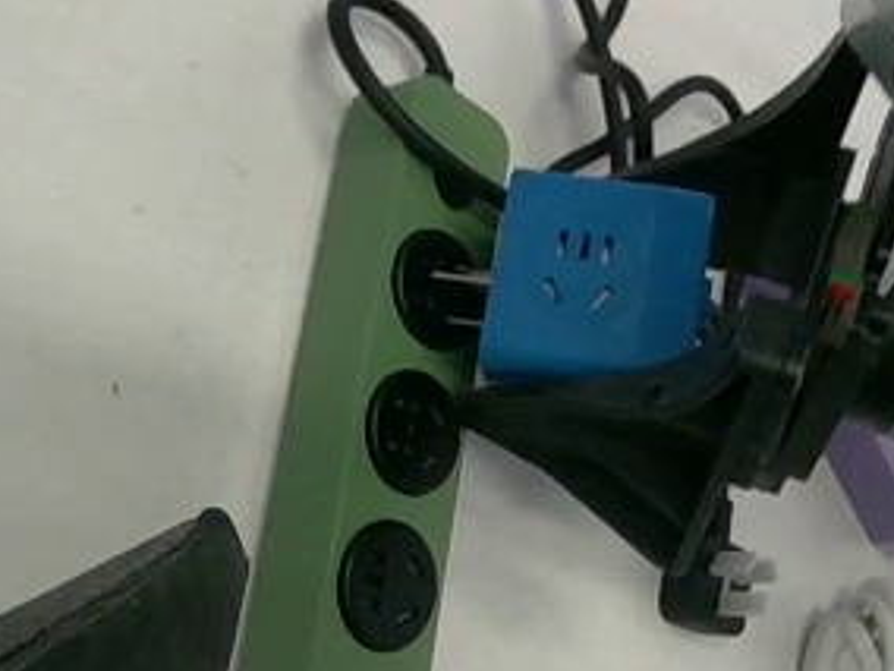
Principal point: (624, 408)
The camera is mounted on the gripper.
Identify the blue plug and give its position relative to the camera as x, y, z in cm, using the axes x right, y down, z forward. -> -0.7, -3.5, 33.9
